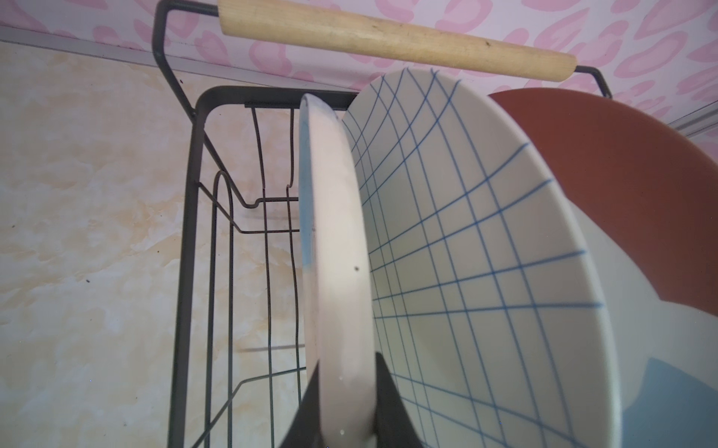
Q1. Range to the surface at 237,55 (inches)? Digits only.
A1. 13.8

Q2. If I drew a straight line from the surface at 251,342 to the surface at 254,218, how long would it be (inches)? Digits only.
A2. 5.1

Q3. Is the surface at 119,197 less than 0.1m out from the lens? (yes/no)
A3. No

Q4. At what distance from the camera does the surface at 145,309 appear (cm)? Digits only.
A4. 25.1

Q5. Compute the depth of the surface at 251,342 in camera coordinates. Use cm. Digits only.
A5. 26.5

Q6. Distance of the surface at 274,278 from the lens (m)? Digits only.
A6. 0.287

